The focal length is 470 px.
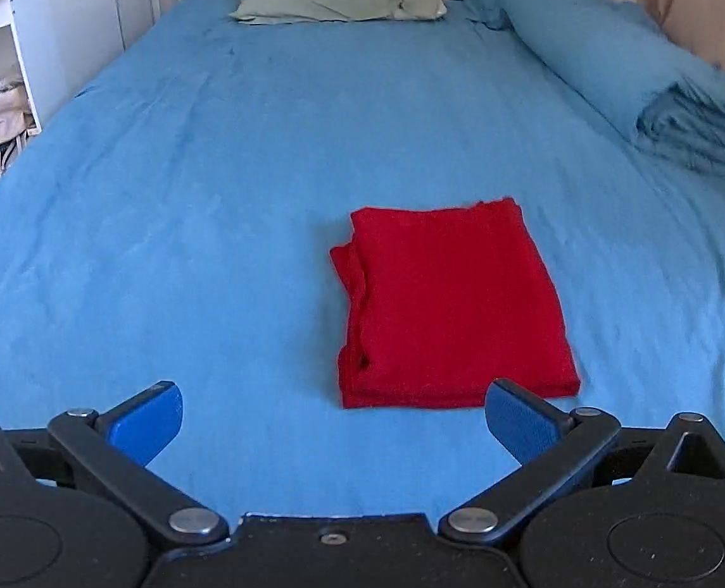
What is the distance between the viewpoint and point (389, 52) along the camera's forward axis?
3.385ft

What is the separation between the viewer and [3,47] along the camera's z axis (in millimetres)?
826

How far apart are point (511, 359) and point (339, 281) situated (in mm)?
192

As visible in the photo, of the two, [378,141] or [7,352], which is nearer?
[7,352]

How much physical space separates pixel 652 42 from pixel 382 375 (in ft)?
2.89

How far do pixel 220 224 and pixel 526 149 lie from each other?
1.663 feet

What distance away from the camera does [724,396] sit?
39.4 centimetres

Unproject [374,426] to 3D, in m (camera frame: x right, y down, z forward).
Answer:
(0.011, 0.109, 0.376)

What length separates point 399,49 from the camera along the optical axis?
105.2cm

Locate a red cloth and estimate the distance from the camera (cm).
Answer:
[453, 305], 46.7 cm

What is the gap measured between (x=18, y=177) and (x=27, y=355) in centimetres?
36.9

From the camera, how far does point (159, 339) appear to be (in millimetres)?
418

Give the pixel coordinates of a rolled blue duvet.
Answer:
(644,86)

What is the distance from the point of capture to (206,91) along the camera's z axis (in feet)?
2.71

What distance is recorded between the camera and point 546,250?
54.3 cm

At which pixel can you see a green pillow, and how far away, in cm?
[339, 0], 121.5 cm

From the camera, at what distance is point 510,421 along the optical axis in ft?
0.40

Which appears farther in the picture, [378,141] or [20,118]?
[20,118]

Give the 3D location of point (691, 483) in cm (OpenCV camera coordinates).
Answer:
(5.7, 3.3, 6.1)

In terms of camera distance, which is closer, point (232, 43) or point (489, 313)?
point (489, 313)

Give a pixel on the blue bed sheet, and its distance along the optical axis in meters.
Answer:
[188, 192], 0.587 meters
